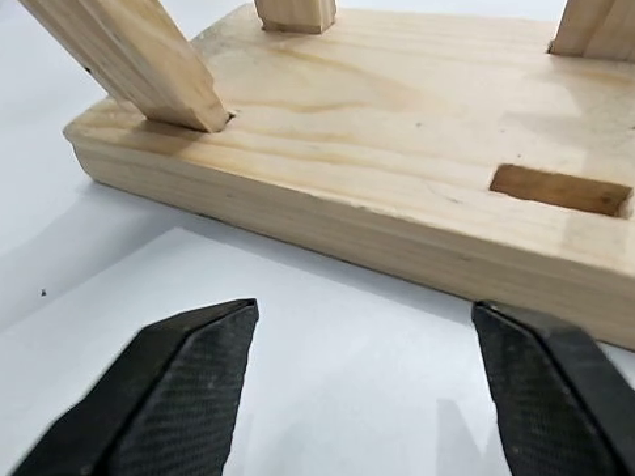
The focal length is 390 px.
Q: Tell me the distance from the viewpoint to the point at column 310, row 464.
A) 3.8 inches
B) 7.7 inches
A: A
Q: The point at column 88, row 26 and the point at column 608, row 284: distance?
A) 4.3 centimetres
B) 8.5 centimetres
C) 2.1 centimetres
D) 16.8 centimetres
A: D
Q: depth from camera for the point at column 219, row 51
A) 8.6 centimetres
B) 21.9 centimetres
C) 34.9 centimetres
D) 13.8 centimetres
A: B
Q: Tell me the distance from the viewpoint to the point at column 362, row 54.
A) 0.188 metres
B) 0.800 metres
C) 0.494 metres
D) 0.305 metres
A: A
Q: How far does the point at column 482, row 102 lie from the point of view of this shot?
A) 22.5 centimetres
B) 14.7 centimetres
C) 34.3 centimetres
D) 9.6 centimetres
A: B
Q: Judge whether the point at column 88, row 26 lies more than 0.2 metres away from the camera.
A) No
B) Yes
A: A
